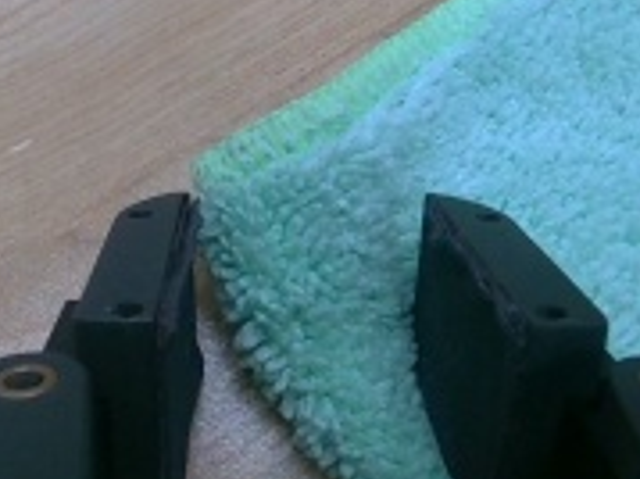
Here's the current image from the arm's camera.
**Let me know the depth of the spot at pixel x=176, y=291.
(A) 3.0 centimeters
(B) 4.9 centimeters
(C) 13.6 centimeters
(D) 8.2 centimeters**
D

**Has the spot at pixel x=527, y=455 got more than 4.1 centimeters of space between it and the camera?
(A) No
(B) Yes**
B

**Depth to the spot at pixel x=416, y=166, please.
(A) 5.6 centimeters
(B) 3.0 centimeters
(C) 10.7 centimeters
(D) 20.4 centimeters**
C

**Depth estimate for the spot at pixel x=212, y=134, please.
(A) 24.6 centimeters
(B) 12.4 centimeters**
B

**what depth is the spot at pixel x=212, y=198 at
(A) 5.7 centimeters
(B) 10.1 centimeters**
B

